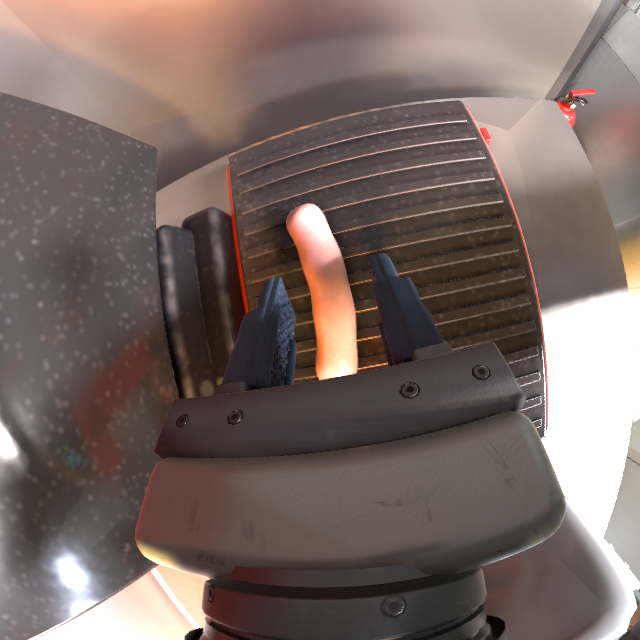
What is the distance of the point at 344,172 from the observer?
0.179 meters

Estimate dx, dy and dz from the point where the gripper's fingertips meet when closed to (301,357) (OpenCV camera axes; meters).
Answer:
(-0.018, 0.043, 0.035)

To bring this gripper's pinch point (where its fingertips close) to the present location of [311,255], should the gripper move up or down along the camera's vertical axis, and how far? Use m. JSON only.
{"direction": "up", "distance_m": 0.019}

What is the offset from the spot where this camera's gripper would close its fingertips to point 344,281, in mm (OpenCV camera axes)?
(9, -4, 7)

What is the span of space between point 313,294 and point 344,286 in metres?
0.018

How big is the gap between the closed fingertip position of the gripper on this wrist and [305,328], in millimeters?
44

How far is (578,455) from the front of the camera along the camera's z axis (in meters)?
0.181

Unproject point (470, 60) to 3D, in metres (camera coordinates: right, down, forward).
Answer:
(0.158, -0.273, 0.172)

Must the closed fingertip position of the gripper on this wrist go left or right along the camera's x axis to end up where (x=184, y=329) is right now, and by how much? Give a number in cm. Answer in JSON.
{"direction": "left", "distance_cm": 9.5}

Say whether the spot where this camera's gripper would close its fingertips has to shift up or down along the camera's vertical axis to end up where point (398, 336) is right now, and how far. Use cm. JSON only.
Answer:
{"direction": "down", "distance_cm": 2.3}

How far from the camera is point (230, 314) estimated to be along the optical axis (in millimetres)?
190

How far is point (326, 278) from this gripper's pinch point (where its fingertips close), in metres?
0.007

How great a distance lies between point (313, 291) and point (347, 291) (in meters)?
0.020

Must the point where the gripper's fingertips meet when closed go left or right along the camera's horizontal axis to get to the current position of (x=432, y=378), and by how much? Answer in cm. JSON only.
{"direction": "right", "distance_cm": 2.1}

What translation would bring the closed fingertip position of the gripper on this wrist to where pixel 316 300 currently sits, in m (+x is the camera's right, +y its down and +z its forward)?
(-0.007, 0.007, 0.006)

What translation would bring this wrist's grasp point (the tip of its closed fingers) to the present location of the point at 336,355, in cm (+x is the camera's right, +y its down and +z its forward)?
(0.4, 3.7, 0.2)

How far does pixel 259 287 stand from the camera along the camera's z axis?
19.4cm

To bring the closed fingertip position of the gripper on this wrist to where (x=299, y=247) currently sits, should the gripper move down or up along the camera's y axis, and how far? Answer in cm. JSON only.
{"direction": "up", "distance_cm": 2.6}

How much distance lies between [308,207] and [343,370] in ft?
0.324

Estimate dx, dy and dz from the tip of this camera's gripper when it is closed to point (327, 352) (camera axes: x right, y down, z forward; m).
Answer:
(-0.001, 0.036, 0.003)
